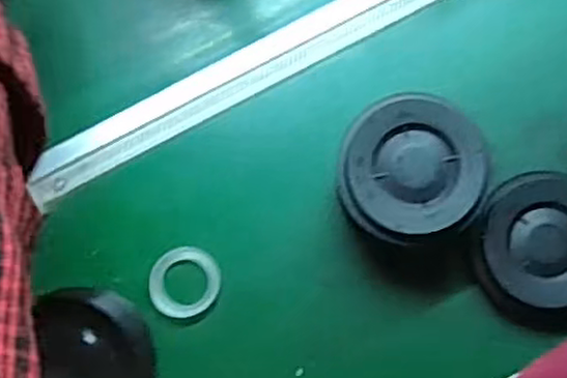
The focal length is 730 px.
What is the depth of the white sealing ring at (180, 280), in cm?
63.3
